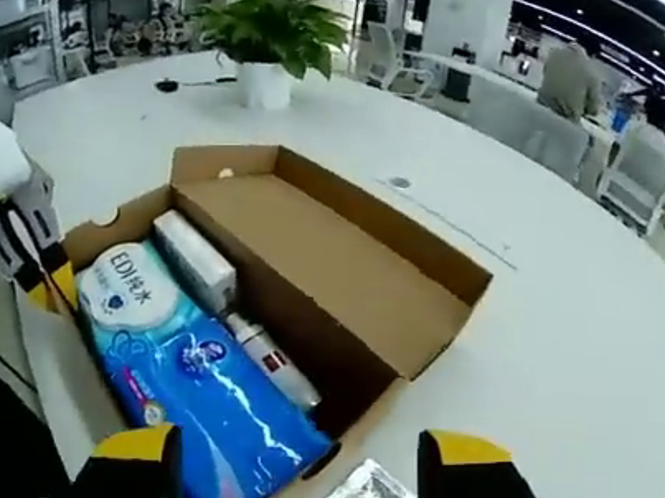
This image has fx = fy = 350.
Tell me how far into the scene the surface at 291,248 sits, measured from the camera. No need to be exact.
30cm

Tell me how far into the scene the surface at 75,35 sits, measured from the camera. No need to be exact.
301cm

Tell me how far into the scene the surface at 33,195 sits, measured from the camera. No need to be exact.
21cm

Tell me how far into the scene the surface at 494,37 sits, measured from the camera. No need to be exact.
401cm

Tell me how far into the scene the surface at 137,292 sits, measured from the camera. No need to be exact.
25cm

Tell me how far into the scene the surface at 276,56 sits, measured from the camera. No need to be exact.
72cm

